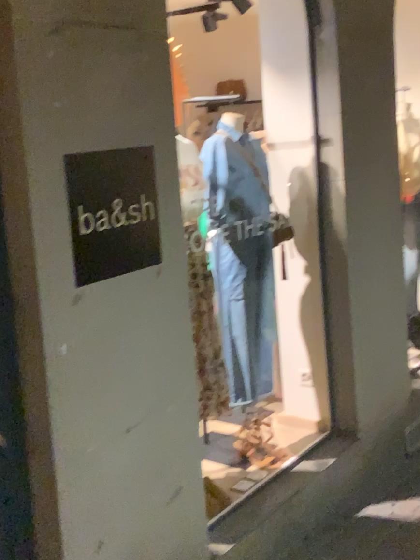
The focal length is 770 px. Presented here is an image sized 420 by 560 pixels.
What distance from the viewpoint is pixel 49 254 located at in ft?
7.28

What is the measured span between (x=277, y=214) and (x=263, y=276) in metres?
0.35

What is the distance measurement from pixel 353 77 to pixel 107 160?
183 centimetres

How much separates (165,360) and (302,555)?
118 centimetres

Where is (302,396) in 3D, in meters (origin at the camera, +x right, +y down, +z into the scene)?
(0.47, 0.59, 4.03)

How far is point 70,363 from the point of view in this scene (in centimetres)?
233

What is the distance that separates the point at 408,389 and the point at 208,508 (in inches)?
68.8

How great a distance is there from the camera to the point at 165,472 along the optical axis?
2.74 metres

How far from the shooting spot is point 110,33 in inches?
93.2

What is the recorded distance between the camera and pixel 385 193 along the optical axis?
13.2 ft

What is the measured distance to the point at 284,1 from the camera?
3.62 meters

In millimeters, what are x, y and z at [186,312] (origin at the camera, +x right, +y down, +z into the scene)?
(-88, 122, 2925)

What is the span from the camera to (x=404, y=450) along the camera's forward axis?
4465 mm

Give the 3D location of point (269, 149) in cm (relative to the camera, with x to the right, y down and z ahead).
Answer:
(30, -65, 384)

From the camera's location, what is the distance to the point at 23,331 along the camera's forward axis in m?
2.23

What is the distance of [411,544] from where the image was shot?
11.1 ft

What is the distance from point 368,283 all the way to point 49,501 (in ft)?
7.15

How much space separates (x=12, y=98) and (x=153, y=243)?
73 centimetres
